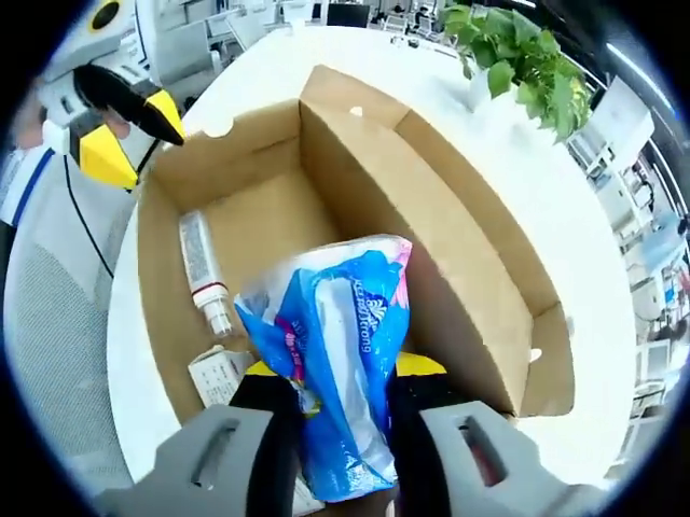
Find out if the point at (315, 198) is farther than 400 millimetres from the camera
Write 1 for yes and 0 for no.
0
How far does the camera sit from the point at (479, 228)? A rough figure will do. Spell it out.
Two hundred eight millimetres
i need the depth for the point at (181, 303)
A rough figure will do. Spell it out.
One hundred thirty-one millimetres
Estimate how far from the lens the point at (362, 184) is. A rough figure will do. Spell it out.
One hundred forty-two millimetres
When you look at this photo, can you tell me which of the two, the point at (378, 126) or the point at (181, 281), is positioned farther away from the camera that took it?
The point at (378, 126)
